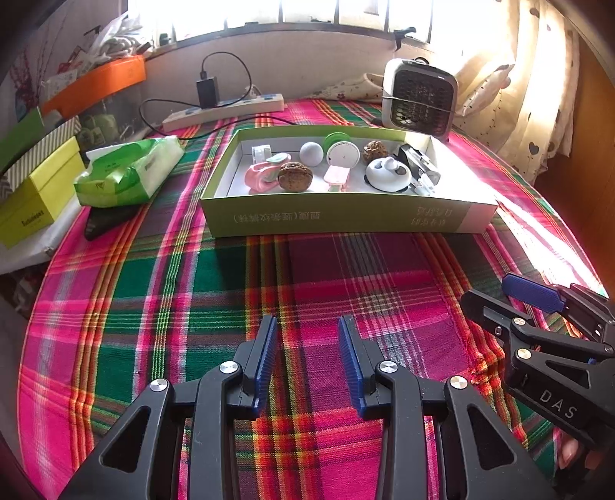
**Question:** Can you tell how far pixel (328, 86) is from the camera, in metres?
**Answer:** Looks like 0.467 metres.

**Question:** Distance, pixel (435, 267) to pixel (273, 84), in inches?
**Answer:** Straight line: 22.9 inches.

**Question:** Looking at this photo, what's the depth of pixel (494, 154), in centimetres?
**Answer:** Looks like 34.6 centimetres.

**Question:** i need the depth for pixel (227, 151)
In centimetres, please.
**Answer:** It's 20.1 centimetres away.

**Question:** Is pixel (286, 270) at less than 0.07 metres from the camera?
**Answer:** No.

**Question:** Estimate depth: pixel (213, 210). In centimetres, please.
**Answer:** 14.9 centimetres or so.

